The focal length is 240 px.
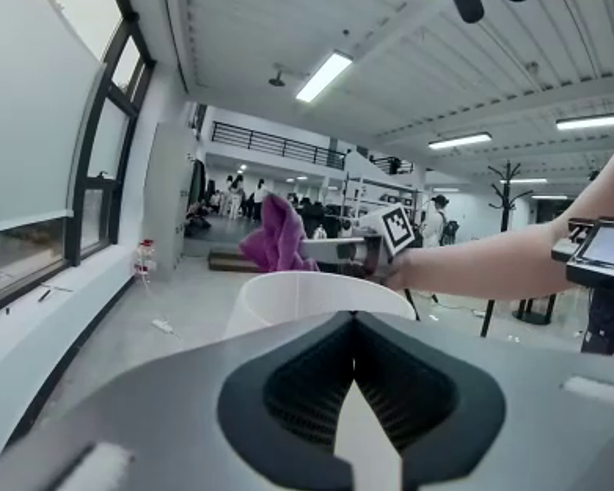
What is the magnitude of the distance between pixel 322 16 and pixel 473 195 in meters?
4.633

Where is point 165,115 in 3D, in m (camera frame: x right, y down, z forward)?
(-1.861, -1.544, 2.566)

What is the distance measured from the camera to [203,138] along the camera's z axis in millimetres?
4554

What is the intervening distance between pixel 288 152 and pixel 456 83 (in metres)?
3.349

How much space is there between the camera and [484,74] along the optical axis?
5.453 feet

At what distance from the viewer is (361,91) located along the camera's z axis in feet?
9.109

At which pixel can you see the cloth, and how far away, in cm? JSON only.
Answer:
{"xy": [275, 240], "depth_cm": 29.3}

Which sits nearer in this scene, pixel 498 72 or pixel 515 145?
pixel 498 72

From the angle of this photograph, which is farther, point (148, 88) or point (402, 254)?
point (148, 88)

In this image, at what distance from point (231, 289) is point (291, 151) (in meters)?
2.980

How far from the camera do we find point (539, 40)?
0.909 metres

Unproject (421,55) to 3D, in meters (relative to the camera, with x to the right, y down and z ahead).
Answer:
(1.119, -1.907, 1.719)

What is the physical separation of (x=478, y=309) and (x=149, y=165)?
4.554m

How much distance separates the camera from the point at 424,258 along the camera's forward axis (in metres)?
0.345

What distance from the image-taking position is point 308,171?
15.377 ft

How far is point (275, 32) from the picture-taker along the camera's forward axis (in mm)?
1838

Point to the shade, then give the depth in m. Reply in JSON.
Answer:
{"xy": [294, 301], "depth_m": 0.256}

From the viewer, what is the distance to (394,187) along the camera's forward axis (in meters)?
4.272

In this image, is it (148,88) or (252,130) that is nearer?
(148,88)
